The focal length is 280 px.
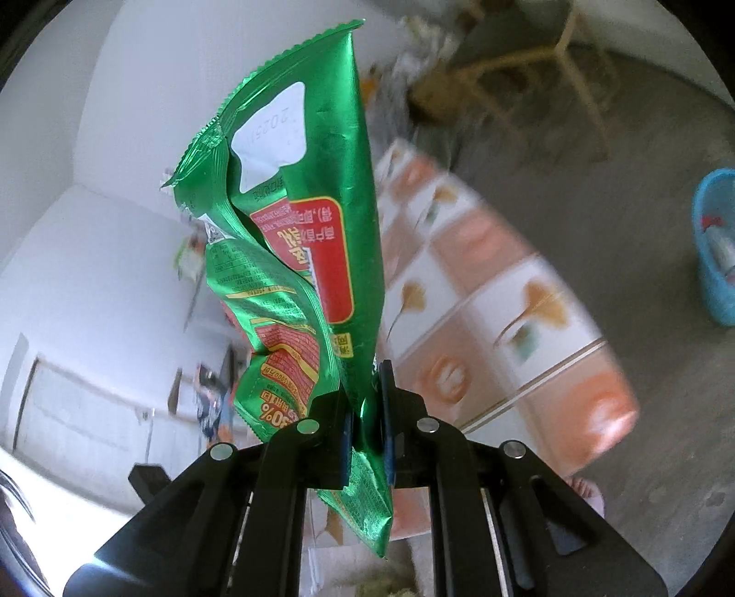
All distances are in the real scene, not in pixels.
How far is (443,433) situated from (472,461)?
14mm

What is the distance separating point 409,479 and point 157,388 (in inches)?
83.88

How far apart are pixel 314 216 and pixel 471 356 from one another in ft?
0.593

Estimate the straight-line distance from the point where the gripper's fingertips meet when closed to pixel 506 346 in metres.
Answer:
0.116

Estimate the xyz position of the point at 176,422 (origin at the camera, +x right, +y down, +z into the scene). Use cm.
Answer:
(-136.8, 86.3, 159.0)

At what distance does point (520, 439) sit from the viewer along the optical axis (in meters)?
0.147

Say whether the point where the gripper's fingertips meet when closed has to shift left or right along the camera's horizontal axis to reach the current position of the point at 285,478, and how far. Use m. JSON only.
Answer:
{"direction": "left", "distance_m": 0.021}

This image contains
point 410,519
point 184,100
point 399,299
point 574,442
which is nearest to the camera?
point 574,442

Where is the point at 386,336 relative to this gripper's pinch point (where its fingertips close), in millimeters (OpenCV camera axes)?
(23, -1, 175)

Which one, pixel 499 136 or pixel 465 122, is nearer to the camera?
pixel 499 136

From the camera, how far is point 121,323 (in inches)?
59.83

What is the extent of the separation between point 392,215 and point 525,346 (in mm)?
282

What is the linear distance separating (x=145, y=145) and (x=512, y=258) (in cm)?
278.5

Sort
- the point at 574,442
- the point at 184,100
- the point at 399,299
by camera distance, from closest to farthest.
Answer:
the point at 574,442, the point at 399,299, the point at 184,100

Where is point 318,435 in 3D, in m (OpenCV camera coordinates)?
(-0.014, 0.039, 0.077)

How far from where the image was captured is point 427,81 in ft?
3.400

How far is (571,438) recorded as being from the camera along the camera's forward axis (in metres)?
0.121

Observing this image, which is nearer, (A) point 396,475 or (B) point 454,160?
(A) point 396,475

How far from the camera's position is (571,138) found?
2.060ft

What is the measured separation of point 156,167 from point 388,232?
260.1cm

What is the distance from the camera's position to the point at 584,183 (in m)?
0.575

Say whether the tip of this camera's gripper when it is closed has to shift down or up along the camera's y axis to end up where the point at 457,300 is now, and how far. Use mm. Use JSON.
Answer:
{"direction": "up", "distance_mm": 40}

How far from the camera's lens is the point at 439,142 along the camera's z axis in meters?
1.073

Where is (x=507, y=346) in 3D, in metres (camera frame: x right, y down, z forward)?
(0.104, 0.031, 0.185)

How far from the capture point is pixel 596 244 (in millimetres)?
522

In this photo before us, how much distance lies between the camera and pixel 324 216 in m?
0.066

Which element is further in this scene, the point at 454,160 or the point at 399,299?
the point at 454,160
